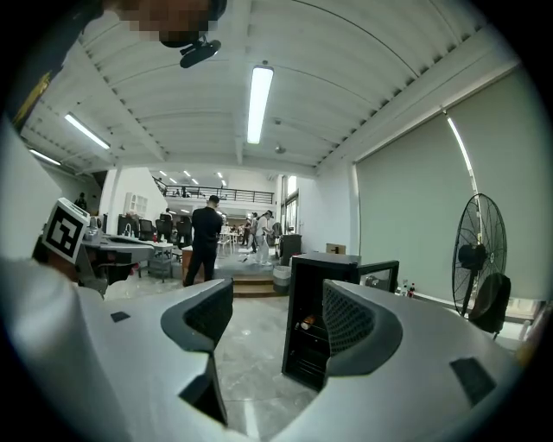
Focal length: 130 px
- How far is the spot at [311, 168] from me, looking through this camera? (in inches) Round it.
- Looks like 127 in.
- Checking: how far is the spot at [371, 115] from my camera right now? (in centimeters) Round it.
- The spot at [371, 115] sits about 137 cm away.
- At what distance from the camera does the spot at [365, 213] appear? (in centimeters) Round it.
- About 204 cm.
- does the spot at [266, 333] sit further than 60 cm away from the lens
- yes
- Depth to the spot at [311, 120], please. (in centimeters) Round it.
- 170 cm or so.
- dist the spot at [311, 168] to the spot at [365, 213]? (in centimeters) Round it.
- Around 183 cm.
